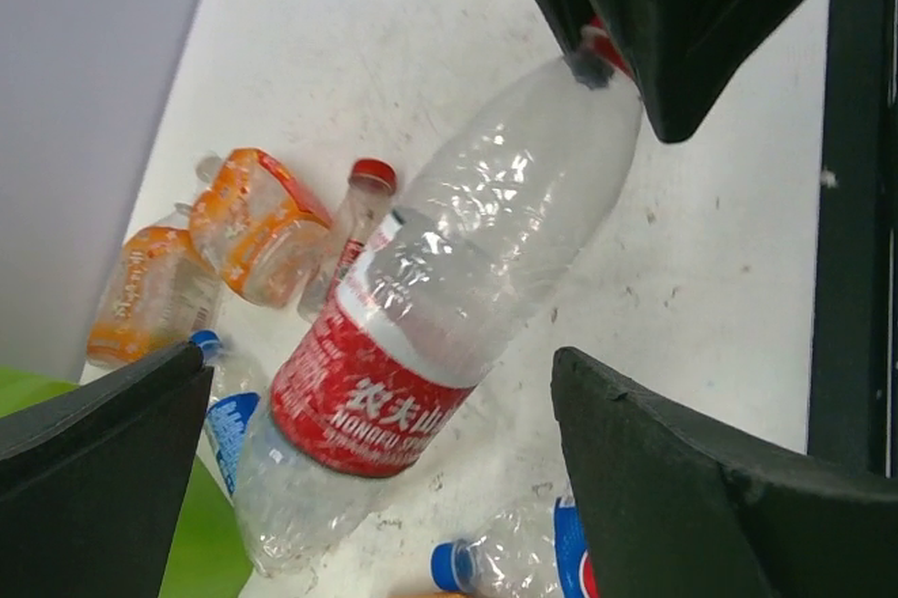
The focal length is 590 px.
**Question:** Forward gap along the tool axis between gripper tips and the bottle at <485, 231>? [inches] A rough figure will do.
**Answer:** 2 inches

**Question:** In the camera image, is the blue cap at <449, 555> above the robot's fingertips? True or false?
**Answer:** false

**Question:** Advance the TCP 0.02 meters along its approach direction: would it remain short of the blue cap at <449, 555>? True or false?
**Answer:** true

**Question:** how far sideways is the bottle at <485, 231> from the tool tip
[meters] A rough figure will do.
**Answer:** right 0.03 meters

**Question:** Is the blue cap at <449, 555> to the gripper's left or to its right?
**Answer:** right

